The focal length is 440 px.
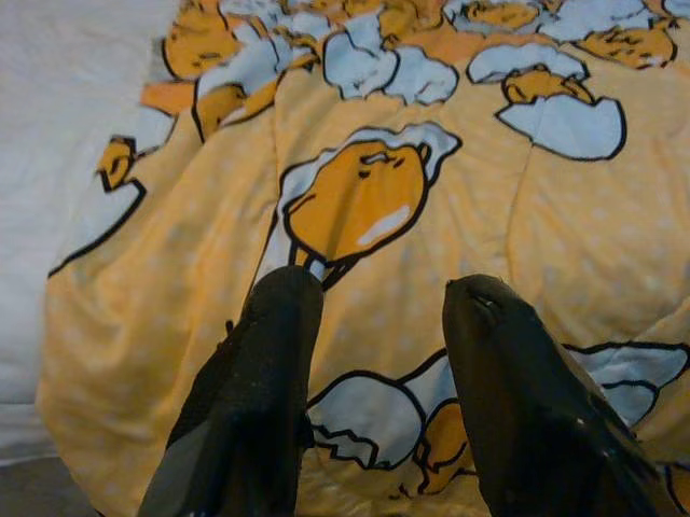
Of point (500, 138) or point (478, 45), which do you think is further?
point (478, 45)

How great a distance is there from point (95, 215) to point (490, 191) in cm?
34.1

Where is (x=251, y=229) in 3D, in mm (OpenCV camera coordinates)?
(-79, -25, 351)

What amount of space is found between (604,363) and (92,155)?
1.754 feet

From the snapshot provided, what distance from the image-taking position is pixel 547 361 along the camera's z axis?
65 millimetres

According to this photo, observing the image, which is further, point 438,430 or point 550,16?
point 550,16

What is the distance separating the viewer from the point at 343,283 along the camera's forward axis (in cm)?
32.5

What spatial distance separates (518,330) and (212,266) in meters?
0.30

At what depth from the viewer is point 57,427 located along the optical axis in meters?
0.34

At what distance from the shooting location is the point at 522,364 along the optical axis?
0.07 m

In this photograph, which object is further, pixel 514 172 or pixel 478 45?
pixel 478 45

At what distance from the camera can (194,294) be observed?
1.102ft

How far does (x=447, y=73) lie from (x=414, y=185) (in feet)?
0.77

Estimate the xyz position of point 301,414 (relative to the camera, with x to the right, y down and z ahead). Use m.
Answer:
(-0.008, 0.023, 0.067)

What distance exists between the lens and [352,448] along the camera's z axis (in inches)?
14.35

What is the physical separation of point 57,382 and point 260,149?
0.829 feet

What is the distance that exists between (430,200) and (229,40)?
1.368ft

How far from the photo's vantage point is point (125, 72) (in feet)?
2.11

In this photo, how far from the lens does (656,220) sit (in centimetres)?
34.4

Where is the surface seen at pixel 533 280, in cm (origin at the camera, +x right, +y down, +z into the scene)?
(13.5, 1.4, 32.6)

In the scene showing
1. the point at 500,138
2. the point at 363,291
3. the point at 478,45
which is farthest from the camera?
the point at 478,45

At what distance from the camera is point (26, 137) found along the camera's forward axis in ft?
1.72

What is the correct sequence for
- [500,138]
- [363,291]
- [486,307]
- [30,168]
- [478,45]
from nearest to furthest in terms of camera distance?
1. [486,307]
2. [363,291]
3. [500,138]
4. [30,168]
5. [478,45]
